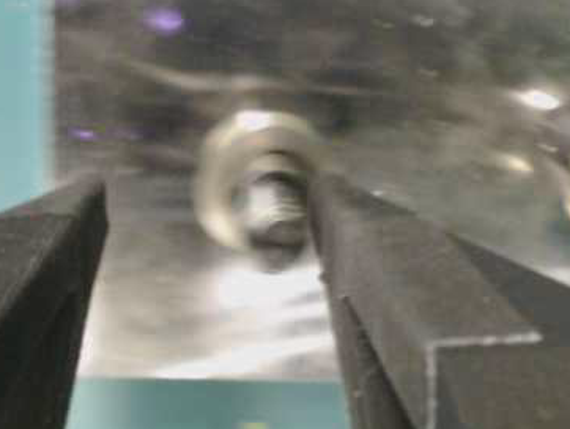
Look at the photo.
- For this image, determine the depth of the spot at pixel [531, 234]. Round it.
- I'd say 0.21 m.
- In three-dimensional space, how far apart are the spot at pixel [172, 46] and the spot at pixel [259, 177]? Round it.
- That's roughly 0.04 m.
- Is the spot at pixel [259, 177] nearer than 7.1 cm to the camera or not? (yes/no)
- No.
